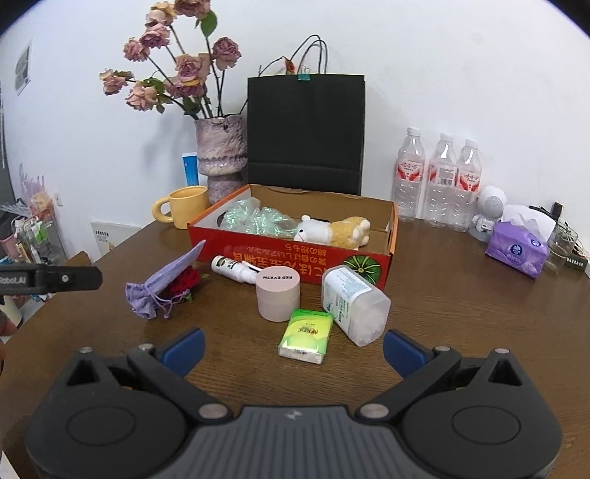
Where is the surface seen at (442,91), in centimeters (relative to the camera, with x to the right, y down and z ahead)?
(34.1, -40.6, 47.5)

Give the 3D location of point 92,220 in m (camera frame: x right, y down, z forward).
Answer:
(-1.043, -0.231, 1.110)

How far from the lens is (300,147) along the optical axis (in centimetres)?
54.4

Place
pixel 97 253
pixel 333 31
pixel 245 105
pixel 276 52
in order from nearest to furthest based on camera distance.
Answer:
pixel 333 31
pixel 276 52
pixel 245 105
pixel 97 253

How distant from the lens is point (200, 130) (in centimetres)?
58.3

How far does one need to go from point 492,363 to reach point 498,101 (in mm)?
695

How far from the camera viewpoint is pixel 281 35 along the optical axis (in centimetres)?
50.8

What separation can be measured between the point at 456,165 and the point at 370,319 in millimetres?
467

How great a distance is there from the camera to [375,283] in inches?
14.83

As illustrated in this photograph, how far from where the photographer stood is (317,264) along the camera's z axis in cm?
39.1

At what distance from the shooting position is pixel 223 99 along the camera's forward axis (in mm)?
644

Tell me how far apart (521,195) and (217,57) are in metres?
0.797

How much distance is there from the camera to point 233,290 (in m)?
0.405

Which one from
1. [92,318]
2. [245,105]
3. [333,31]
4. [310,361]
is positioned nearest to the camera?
[310,361]

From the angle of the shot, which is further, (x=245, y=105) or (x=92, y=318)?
(x=245, y=105)

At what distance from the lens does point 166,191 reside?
868 mm

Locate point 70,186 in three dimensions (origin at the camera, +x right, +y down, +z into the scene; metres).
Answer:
(-1.189, -0.418, 1.044)

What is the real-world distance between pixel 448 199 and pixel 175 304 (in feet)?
2.007

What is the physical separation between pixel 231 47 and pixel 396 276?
0.551m

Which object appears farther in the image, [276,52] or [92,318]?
[276,52]

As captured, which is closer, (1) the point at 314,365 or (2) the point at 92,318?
(1) the point at 314,365

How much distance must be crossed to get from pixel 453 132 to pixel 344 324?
54.0 centimetres

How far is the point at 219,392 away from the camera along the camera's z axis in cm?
25.8
